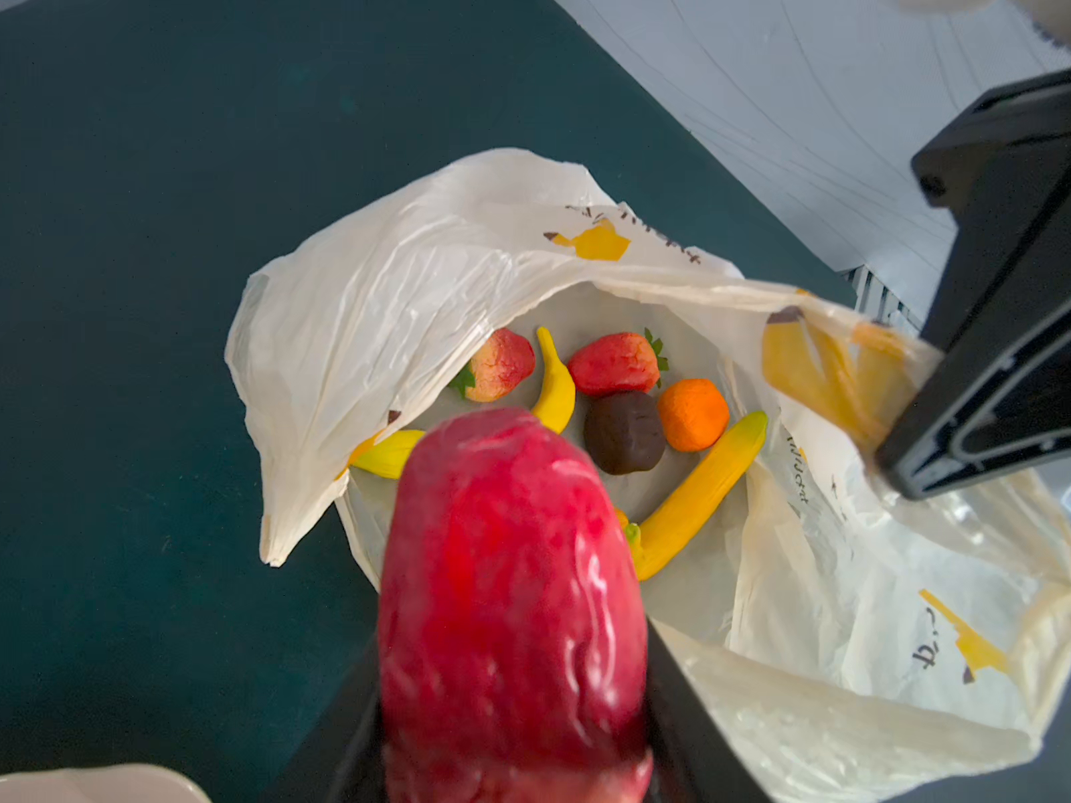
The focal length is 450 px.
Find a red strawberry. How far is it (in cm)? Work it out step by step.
Location: (510, 590)
Edges: (379, 612), (642, 602)
Size in pixels = √((642 − 379)² + (612 − 602)²) = 263 px
Actual size ≈ 4.2 cm
Distance from the camera = focal length × actual size ÷ size in pixels = 450 × 4.2 ÷ 263 = 7.2 cm
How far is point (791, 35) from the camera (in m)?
0.454
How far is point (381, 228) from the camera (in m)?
0.160
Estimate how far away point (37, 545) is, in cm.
23.4
